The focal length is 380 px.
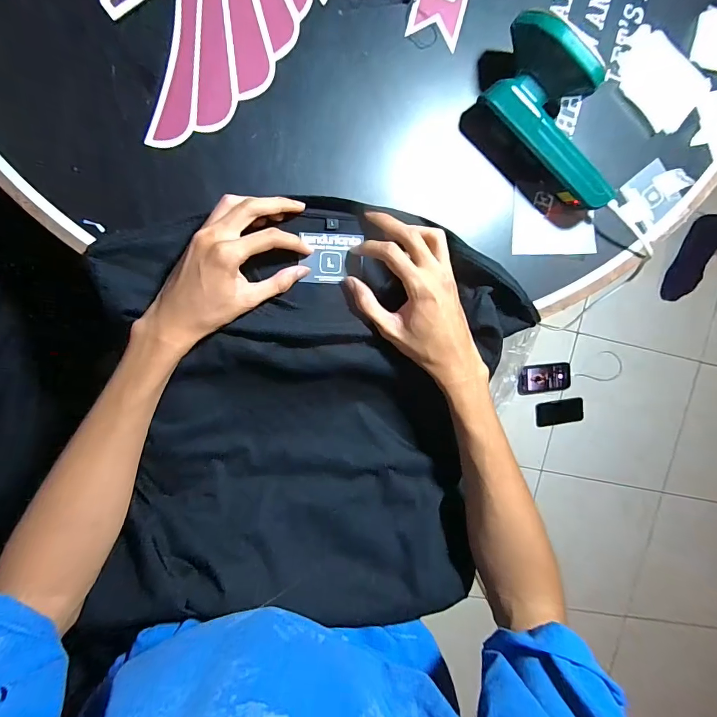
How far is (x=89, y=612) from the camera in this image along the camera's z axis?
1.148ft

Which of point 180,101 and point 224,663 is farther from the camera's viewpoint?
point 180,101

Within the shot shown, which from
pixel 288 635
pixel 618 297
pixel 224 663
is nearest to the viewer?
pixel 224 663

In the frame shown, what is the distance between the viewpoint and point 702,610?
1.368 metres

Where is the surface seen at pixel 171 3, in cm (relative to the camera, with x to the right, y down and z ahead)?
(-17.9, -33.9, 33.4)

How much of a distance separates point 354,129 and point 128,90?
0.222 m

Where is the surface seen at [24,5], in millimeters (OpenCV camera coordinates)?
(-313, -330, 320)

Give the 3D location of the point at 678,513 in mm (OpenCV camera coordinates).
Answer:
(1083, 522, 1382)

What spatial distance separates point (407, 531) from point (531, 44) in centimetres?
49.9

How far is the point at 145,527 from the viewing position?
14.66 inches

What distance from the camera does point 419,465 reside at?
42.7 cm

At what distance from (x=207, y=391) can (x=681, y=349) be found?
1.313 m

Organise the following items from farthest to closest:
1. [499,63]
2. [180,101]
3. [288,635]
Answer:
[499,63] > [180,101] > [288,635]

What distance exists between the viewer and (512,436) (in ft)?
3.427

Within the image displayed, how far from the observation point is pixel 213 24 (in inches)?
13.50

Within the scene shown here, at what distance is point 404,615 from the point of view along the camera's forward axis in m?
0.387

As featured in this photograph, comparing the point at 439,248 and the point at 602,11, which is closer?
the point at 439,248

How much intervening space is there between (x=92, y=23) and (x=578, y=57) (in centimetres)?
44.8

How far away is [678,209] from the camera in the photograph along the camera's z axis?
1.460ft

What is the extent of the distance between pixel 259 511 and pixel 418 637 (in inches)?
8.45

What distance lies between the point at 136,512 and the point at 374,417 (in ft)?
0.867

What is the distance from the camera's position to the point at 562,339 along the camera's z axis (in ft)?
3.492

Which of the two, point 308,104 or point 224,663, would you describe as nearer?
point 224,663
